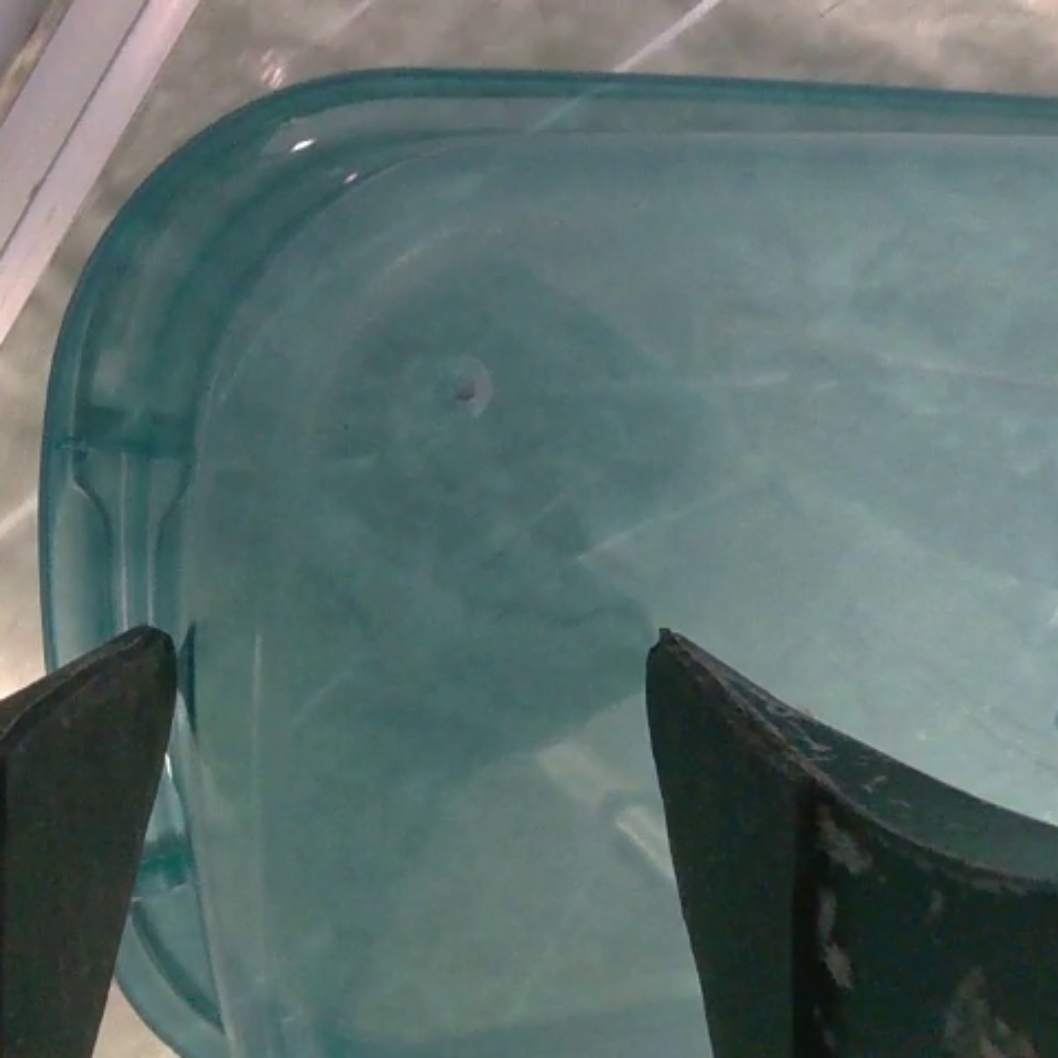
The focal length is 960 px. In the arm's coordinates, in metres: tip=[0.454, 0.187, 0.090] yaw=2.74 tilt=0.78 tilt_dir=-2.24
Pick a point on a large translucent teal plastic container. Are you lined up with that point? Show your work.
Large translucent teal plastic container: at (860, 380)
Spot straight below the gripper: (341, 564)
Offset right in the picture ≈ 0.133 m
Offset up in the picture ≈ 0.045 m
Picture right, in the arm's axes = (cos(yaw), sin(yaw)) = (cos(2.74), sin(2.74)) = (-0.920, 0.391)
Picture up, in the arm's axes = (-sin(yaw), cos(yaw)) = (-0.391, -0.920)
Move = offset right * picture right + offset up * picture up = 0.133 * (-0.920, 0.391) + 0.045 * (-0.391, -0.920) = (-0.140, 0.011) m
Goal = tip + move = (0.454, 0.187) + (-0.140, 0.011) = (0.314, 0.198) m
Distance to move = sqrt((-0.140)^2 + 0.011^2) = 0.140 m
Lined up (within 0.02 m)? 0.140 >= 0.02, so no
